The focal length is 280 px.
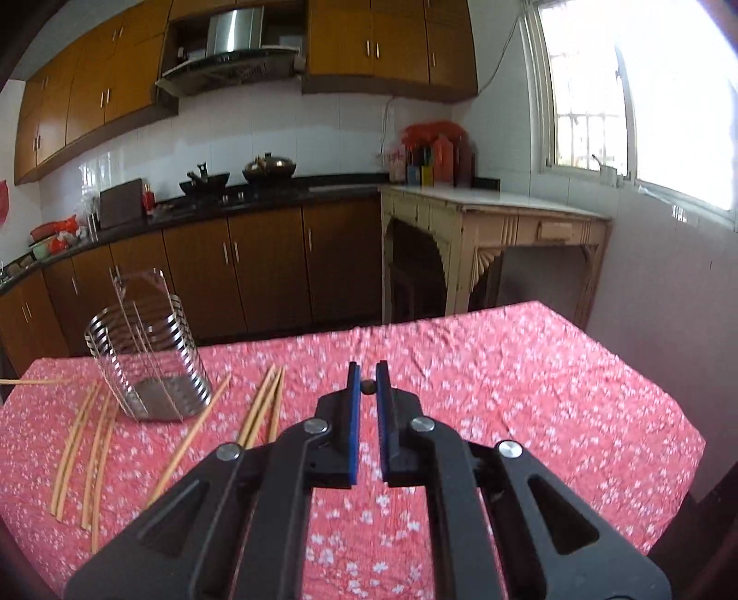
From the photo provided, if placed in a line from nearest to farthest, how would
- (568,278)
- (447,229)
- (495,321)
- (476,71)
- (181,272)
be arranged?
(495,321) < (447,229) < (568,278) < (181,272) < (476,71)

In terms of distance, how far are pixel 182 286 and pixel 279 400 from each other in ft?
4.169

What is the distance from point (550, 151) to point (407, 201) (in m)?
0.948

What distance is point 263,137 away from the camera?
1.498 metres

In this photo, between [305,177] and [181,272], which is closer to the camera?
[181,272]

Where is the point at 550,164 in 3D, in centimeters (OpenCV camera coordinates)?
(97.4, -72.6, 114.7)

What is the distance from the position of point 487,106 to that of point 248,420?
193.3cm

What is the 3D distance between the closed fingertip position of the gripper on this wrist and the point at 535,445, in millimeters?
233

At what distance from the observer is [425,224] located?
86.4cm

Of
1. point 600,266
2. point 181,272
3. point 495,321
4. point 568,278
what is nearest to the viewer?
point 495,321

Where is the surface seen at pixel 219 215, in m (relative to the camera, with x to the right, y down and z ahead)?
(-0.695, -0.402, 1.156)

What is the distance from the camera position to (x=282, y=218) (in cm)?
125.1

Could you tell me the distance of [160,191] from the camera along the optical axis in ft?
4.644

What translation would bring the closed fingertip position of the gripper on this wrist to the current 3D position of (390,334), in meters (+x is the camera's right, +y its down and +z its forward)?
(0.035, 0.015, 0.313)

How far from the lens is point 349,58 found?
1122 mm

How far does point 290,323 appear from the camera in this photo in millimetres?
1501

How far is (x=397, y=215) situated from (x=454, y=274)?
1.540 feet

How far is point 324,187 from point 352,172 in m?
0.220

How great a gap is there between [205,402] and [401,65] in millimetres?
1784

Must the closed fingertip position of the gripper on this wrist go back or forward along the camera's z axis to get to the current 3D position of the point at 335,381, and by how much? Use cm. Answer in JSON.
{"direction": "forward", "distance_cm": 21.3}

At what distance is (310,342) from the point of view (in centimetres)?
42.1

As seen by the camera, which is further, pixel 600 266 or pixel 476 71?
pixel 476 71

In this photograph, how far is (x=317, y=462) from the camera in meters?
0.067

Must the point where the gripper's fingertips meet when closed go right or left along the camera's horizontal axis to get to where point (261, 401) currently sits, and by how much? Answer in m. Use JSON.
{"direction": "left", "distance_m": 0.127}

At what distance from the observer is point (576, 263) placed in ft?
3.399

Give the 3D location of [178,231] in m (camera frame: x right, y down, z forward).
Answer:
(-0.911, -0.334, 1.118)
